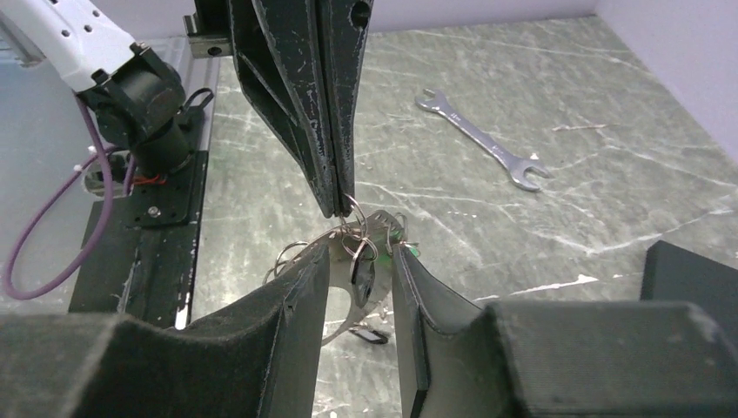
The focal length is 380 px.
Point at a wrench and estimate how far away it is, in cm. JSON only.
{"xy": [432, 102], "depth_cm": 56.3}
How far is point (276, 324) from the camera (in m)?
0.074
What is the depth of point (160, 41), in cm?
64.3
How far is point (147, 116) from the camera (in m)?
0.380
